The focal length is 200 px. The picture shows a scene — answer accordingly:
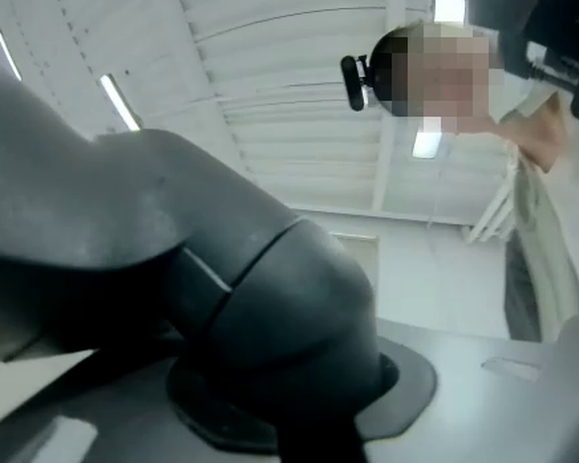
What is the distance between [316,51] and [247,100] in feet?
2.606

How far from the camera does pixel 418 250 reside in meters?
2.078

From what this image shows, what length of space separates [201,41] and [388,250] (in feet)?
9.472

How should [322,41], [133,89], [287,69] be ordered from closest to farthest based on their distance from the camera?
[322,41] < [287,69] < [133,89]

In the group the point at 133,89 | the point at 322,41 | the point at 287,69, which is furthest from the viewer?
the point at 133,89

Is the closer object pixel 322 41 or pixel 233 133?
pixel 322 41

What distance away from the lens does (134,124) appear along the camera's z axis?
1.763 meters

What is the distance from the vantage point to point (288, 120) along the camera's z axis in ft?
5.716

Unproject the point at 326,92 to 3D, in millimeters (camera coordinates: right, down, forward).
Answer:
(306, -1161, 1424)

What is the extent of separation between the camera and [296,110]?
1.638 m

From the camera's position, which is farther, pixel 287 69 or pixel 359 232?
pixel 359 232

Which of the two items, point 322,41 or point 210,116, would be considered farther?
point 210,116

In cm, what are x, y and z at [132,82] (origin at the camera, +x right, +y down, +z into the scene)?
(-187.8, -169.7, 161.6)

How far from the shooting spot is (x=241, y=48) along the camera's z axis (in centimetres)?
123.4

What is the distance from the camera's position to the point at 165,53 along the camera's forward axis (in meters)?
1.315

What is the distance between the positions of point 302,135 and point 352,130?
502 mm

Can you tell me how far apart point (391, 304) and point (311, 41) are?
8.115 feet

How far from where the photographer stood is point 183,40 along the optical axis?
1.138m

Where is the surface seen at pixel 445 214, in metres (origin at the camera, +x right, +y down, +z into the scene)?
(1.889, -0.172, 2.056)

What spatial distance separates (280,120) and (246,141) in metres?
0.522

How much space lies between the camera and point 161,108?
186.6 centimetres

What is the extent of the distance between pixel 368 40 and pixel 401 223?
2.059 m

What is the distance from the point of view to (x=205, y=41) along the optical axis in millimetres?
1209
